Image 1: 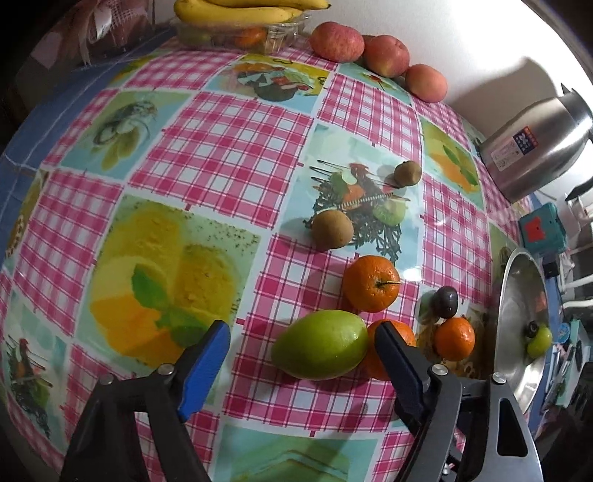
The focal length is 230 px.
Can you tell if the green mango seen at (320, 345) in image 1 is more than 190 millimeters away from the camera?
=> no
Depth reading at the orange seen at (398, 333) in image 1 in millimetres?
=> 95 millimeters from the camera.
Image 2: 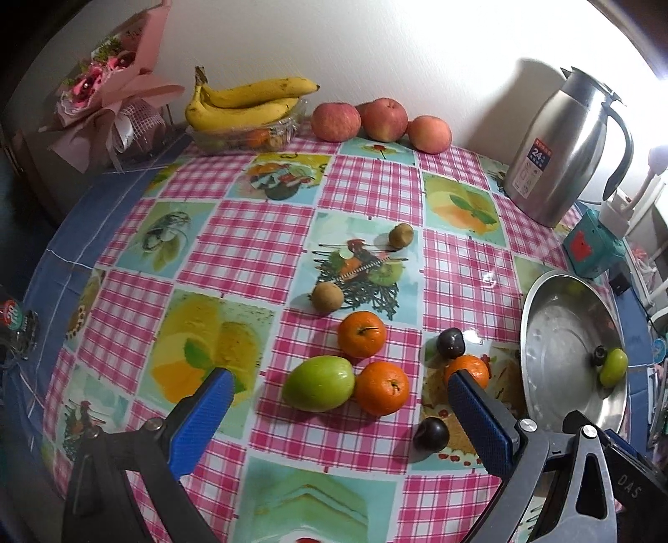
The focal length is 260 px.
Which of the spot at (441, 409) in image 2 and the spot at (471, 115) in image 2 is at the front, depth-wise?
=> The spot at (441, 409) in image 2, it seems.
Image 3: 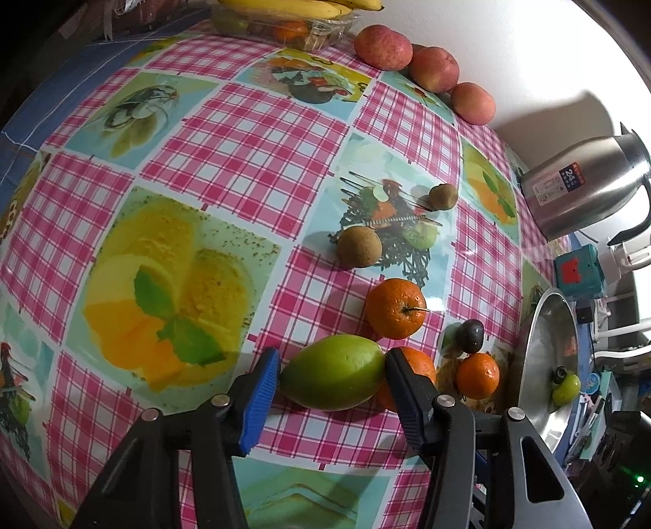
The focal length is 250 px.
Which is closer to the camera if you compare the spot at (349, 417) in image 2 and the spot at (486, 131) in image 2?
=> That's the spot at (349, 417) in image 2.
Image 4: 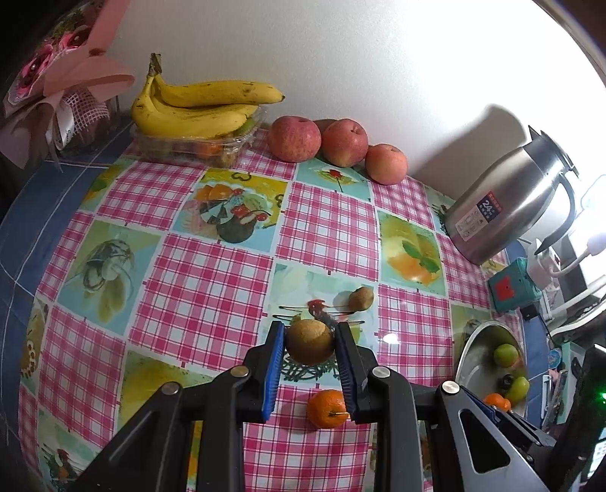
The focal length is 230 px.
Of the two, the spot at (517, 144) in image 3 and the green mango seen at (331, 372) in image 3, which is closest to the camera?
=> That's the green mango seen at (331, 372) in image 3.
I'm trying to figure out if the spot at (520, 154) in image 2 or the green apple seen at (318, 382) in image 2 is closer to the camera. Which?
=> The green apple seen at (318, 382) in image 2 is closer to the camera.
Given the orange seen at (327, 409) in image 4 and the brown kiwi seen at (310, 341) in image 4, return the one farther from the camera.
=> Farther: the orange
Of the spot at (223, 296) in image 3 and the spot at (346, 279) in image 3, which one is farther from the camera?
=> The spot at (346, 279) in image 3 is more distant.
